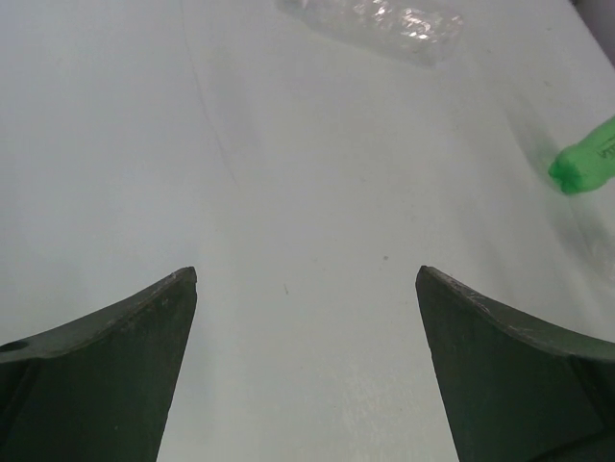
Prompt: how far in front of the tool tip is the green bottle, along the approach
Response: 25.2cm

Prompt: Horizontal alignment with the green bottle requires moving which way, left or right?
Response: Right

